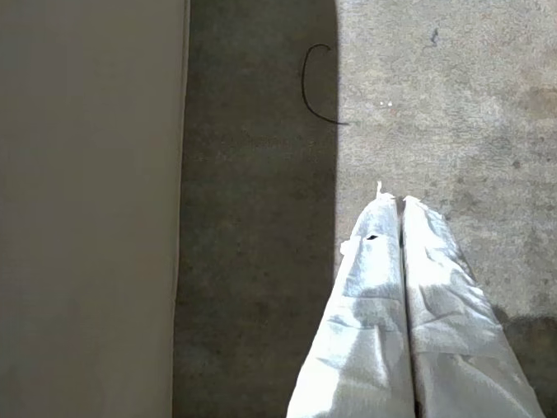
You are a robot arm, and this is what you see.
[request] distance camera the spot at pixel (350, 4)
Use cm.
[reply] 61.1 centimetres
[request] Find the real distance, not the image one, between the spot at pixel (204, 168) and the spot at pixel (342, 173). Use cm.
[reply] 15.5 centimetres
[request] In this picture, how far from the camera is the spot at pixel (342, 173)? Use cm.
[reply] 60.1 centimetres
